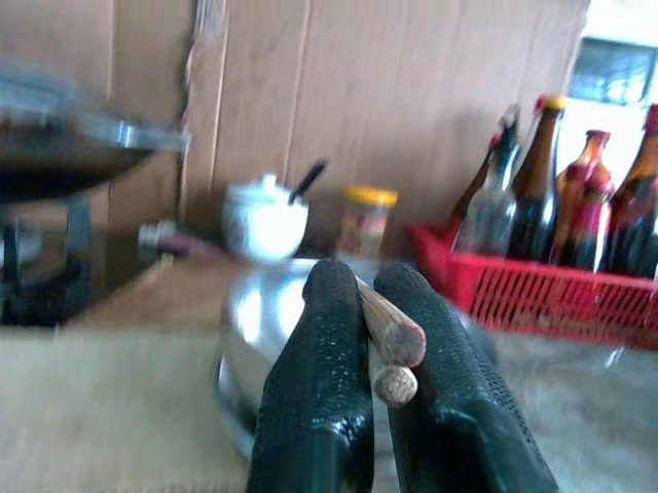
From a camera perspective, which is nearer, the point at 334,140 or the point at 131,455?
the point at 131,455

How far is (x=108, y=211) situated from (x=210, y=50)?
0.287 meters

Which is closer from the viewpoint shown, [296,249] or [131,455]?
[131,455]

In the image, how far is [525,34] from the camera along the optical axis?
0.602m

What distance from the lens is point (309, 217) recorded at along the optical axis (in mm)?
649

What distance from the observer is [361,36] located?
596 millimetres

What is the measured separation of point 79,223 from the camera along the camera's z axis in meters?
0.471

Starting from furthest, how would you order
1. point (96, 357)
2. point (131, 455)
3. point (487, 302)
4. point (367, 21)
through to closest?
point (367, 21) > point (487, 302) > point (96, 357) > point (131, 455)

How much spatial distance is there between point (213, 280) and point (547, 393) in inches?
13.17

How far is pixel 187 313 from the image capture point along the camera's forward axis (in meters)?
0.360

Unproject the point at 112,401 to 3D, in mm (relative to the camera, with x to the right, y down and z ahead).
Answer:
(-112, 83, 217)

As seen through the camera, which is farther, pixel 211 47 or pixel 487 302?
pixel 211 47

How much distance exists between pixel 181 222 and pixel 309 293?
0.609m

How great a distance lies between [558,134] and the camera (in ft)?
1.596

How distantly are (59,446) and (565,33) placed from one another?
740 millimetres

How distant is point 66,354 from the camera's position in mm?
241

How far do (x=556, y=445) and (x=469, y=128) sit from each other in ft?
1.554

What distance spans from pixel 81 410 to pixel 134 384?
0.096ft

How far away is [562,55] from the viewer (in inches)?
24.08

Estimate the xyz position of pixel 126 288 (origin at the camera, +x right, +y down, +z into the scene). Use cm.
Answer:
(-18.6, 4.3, 38.7)

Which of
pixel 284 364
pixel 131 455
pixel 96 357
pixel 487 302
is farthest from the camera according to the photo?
pixel 487 302

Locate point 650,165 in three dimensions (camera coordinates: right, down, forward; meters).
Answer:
(0.374, -0.088, 0.482)

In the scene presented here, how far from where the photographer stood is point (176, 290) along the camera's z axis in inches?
16.06
